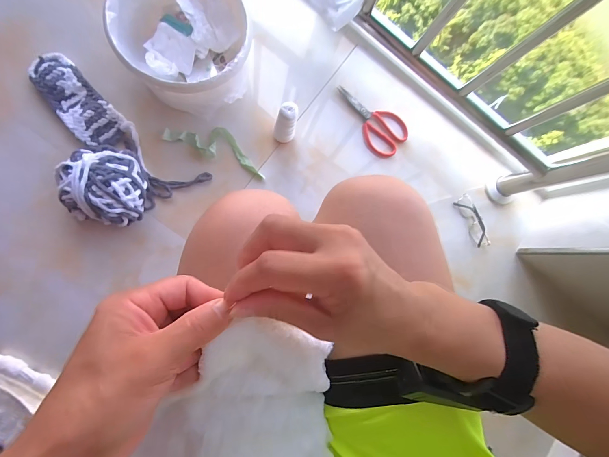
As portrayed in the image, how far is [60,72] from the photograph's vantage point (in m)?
0.588

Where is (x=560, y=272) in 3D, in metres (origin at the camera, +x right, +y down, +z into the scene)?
(0.650, 0.111, 0.796)

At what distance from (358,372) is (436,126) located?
0.664 meters

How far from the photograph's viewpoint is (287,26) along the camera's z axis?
779mm

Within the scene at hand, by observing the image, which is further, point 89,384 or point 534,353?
point 534,353

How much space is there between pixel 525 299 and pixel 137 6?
40.31 inches

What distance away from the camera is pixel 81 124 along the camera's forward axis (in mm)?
591

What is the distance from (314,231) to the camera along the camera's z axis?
0.182 meters

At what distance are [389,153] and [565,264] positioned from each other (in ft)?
1.733

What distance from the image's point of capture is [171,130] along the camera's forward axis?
2.080 ft

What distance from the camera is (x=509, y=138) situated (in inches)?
23.47

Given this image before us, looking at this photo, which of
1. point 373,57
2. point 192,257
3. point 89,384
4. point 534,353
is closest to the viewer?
point 89,384

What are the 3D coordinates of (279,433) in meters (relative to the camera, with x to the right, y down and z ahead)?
(-0.020, 0.162, 0.248)

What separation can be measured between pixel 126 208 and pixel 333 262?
521mm

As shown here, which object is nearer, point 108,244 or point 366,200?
point 366,200

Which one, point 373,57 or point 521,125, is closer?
point 521,125

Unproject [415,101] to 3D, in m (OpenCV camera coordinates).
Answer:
(0.262, -0.298, 0.740)

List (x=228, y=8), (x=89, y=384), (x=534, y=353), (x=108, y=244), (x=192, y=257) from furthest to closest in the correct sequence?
(x=108, y=244), (x=228, y=8), (x=192, y=257), (x=534, y=353), (x=89, y=384)

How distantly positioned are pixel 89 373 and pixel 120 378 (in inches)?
0.58

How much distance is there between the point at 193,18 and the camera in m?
0.560

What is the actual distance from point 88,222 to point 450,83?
740mm

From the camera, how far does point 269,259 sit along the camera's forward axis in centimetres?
16.6

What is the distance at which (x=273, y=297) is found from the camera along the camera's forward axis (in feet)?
0.598
